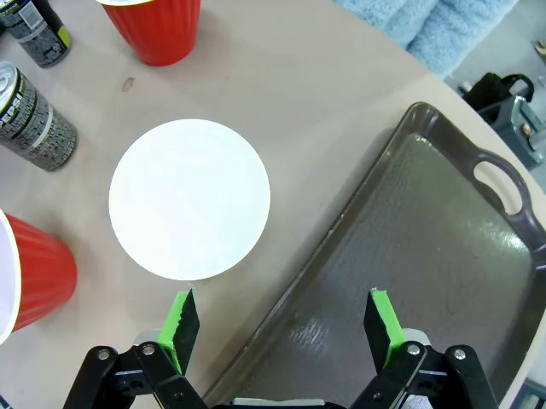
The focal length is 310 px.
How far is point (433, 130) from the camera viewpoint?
0.899 feet

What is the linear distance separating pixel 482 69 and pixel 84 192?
6.110 ft

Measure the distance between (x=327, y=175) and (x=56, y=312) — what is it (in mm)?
273

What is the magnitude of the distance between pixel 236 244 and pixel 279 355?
0.345 ft

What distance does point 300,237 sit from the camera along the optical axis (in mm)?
253

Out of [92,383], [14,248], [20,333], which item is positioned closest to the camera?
[92,383]

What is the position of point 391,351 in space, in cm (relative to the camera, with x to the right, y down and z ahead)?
(4.1, 4.9, 9.5)

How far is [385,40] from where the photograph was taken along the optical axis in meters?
0.303

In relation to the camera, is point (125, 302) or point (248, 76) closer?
point (125, 302)

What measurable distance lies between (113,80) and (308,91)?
19.3 centimetres

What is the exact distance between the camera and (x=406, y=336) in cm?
10.1

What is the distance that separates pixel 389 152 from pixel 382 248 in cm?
8.6

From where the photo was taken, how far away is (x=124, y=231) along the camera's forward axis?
0.191 meters

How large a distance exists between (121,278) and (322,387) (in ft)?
0.633

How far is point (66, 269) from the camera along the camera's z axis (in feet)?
0.671

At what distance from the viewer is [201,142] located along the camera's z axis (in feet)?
0.677

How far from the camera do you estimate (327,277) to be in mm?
248

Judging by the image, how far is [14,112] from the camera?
0.144m

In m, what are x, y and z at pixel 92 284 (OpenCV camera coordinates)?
(-0.154, 0.062, 0.227)

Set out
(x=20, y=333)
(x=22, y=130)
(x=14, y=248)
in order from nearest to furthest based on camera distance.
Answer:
1. (x=14, y=248)
2. (x=22, y=130)
3. (x=20, y=333)

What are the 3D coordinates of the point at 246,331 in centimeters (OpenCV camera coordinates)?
(-2.2, 9.7, 23.5)

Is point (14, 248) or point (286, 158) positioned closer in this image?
point (14, 248)
